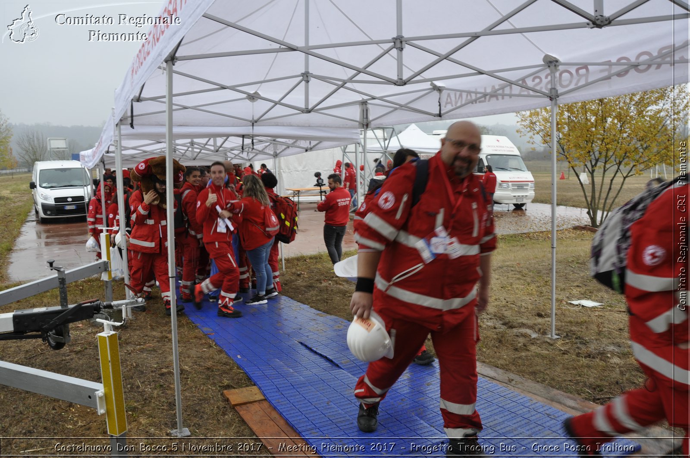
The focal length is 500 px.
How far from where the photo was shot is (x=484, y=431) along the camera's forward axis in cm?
349

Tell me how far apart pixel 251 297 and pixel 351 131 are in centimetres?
333

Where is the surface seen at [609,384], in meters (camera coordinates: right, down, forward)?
(2.32, 1.37, 4.38)

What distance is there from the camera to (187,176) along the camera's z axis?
720cm

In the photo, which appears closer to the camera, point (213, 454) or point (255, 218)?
point (213, 454)

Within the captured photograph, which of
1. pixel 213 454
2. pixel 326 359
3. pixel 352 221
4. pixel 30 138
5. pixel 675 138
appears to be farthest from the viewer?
pixel 30 138

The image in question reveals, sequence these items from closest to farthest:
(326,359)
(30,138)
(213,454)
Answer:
(213,454) → (326,359) → (30,138)

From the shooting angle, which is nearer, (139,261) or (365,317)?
(365,317)

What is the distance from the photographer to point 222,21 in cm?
431

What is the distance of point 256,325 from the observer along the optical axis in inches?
247

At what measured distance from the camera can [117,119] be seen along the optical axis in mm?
5816

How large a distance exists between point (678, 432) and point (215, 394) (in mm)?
3327

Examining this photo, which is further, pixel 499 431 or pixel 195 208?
pixel 195 208

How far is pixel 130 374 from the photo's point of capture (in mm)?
4625

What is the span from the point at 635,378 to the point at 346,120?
543cm

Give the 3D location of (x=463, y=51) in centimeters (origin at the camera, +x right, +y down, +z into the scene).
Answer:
(134, -200, 562)

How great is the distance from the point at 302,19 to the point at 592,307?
5.36 meters

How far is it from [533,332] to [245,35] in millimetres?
4727

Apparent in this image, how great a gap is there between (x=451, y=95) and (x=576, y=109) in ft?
28.5

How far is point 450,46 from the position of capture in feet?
18.2

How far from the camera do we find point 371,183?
4.65 metres

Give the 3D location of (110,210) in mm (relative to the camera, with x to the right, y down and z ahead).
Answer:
(-4471, -361, 9484)

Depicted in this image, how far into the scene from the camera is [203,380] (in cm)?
456
